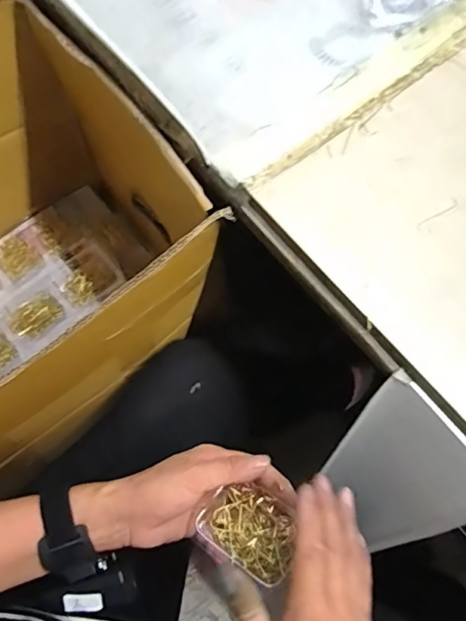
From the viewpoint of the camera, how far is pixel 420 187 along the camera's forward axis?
0.446 m

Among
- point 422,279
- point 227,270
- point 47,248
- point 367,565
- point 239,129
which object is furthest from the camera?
point 47,248

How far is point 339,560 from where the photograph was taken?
337mm

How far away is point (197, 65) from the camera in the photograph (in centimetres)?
49.7

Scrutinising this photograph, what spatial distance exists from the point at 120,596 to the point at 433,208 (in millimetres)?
398

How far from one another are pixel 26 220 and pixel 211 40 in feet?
1.402

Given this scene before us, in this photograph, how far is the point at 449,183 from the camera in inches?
17.61

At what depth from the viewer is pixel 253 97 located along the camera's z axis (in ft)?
1.585

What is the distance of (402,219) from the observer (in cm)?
43.6

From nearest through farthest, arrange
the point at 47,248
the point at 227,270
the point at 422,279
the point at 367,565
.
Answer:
1. the point at 367,565
2. the point at 422,279
3. the point at 227,270
4. the point at 47,248

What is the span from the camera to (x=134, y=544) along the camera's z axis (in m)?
0.380

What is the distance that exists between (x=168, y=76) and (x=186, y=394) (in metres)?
0.293

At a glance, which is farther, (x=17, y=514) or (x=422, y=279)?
(x=422, y=279)

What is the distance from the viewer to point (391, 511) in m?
0.405

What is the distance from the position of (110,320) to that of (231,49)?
0.862 ft

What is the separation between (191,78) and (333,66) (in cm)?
12.5

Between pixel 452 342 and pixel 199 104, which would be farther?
pixel 199 104

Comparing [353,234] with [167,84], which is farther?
[167,84]

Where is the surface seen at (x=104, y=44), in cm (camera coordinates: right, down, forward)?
(-11.5, -23.2, 51.3)

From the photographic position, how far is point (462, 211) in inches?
17.17

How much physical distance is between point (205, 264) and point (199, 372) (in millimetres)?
122

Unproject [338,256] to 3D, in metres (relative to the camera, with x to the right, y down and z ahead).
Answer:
(0.083, -0.040, 0.426)

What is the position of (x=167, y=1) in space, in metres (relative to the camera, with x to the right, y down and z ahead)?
(-0.060, -0.276, 0.528)
